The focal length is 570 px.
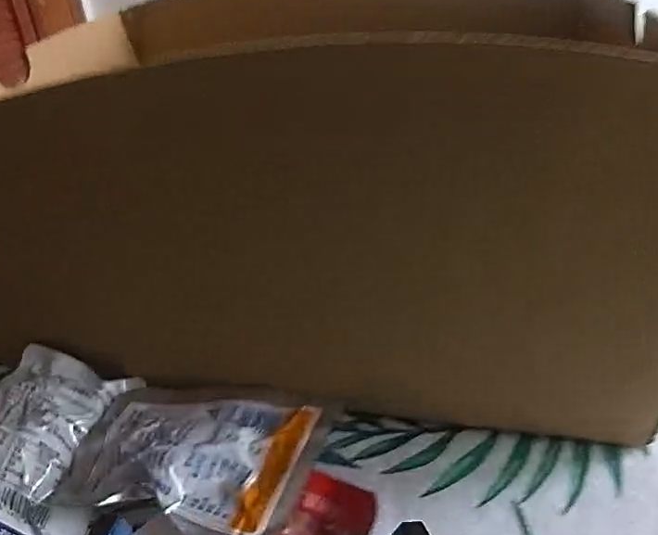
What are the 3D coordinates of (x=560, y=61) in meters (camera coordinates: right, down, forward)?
(0.049, -0.045, 0.108)

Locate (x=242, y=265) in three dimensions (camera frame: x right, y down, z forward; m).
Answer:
(-0.025, -0.001, 0.162)

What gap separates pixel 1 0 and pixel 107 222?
3.826 ft

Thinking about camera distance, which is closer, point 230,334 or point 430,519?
point 430,519

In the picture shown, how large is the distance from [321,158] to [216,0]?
0.870 feet

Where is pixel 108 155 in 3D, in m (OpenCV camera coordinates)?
(-0.059, -0.033, 0.147)

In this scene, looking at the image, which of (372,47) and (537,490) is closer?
(372,47)

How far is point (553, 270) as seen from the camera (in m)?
0.14

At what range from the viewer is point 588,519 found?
0.481ft

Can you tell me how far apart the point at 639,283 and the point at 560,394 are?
0.150 ft

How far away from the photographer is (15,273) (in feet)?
0.62

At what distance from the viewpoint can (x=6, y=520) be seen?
149mm

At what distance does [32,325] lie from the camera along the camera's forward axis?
20.6cm

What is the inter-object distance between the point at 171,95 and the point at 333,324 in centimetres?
7.9

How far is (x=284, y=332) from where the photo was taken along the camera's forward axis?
0.571ft

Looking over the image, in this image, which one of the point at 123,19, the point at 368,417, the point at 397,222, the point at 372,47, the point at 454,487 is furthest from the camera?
the point at 123,19

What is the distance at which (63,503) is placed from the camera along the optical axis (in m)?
0.16

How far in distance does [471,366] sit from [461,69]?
0.09m

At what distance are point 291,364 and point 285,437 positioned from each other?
1.02 inches

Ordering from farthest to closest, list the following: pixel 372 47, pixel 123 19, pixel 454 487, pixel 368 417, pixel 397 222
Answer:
pixel 123 19, pixel 368 417, pixel 454 487, pixel 397 222, pixel 372 47

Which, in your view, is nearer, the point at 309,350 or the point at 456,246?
the point at 456,246

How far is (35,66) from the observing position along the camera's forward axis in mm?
283

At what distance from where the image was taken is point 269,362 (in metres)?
0.18
